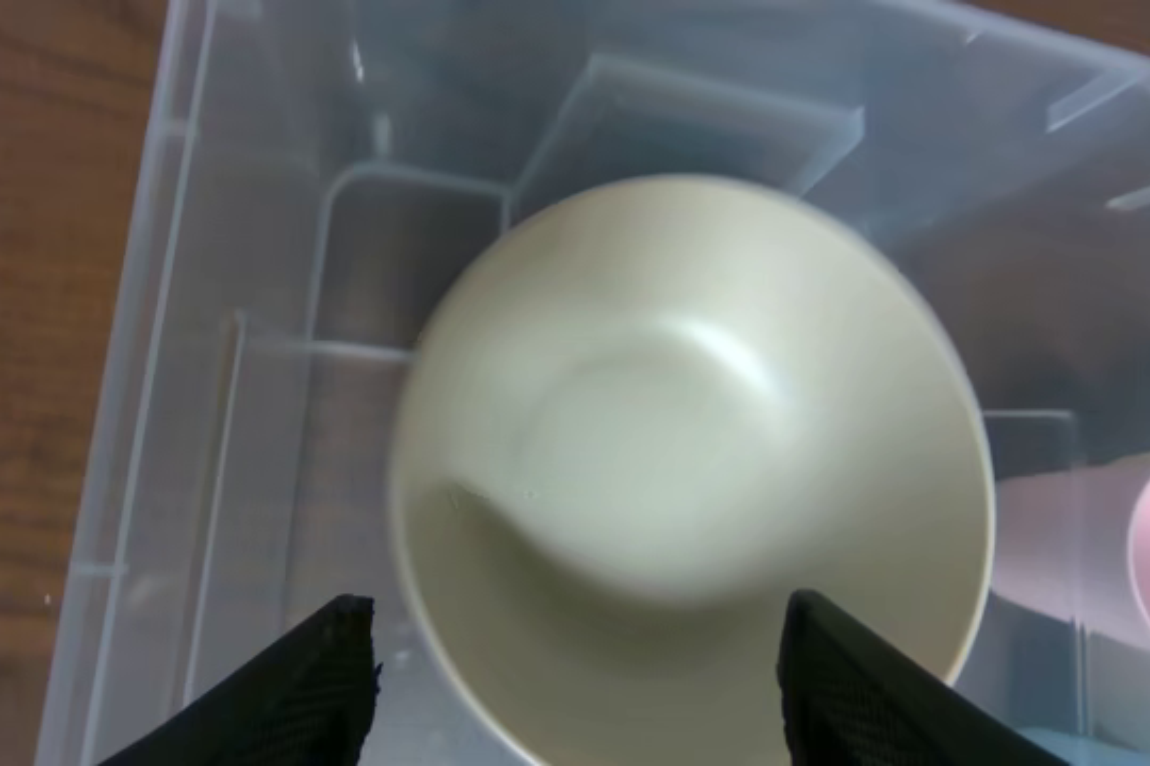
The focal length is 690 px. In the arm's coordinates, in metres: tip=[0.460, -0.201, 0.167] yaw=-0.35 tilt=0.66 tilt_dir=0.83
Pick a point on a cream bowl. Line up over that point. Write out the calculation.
Cream bowl: at (686, 445)
Going straight down, the gripper lands at: (456, 557)
Offset right in the picture ~ 0.083 m
Offset up in the picture ~ 0.035 m
Picture right, in the arm's axes = (cos(yaw), sin(yaw)) = (cos(-0.35), sin(-0.35)) = (0.939, -0.343)
Picture up, in the arm's axes = (-sin(yaw), cos(yaw)) = (0.343, 0.939)
Move = offset right * picture right + offset up * picture up = 0.083 * (0.939, -0.343) + 0.035 * (0.343, 0.939) = (0.090, 0.004) m
New position = tip + move = (0.460, -0.201) + (0.090, 0.004) = (0.550, -0.197) m
Distance to move = sqrt(0.090**2 + 0.004**2) = 0.090 m
Lined up before the move (within 0.02 m)? 0.090 >= 0.02, so no
